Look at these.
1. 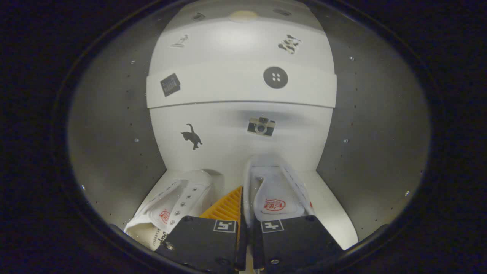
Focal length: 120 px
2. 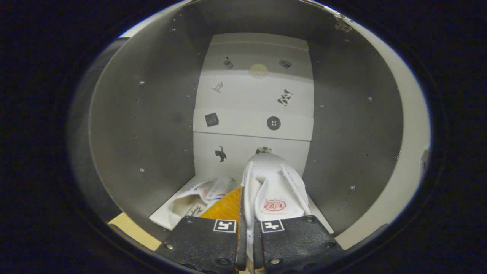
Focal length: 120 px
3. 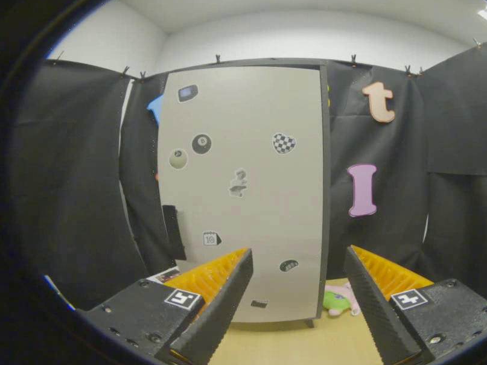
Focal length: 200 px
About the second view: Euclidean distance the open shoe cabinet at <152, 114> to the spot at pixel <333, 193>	390 mm
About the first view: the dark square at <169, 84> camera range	160 mm
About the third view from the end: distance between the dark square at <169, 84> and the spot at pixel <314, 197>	343 mm
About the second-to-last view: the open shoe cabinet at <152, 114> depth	169 mm
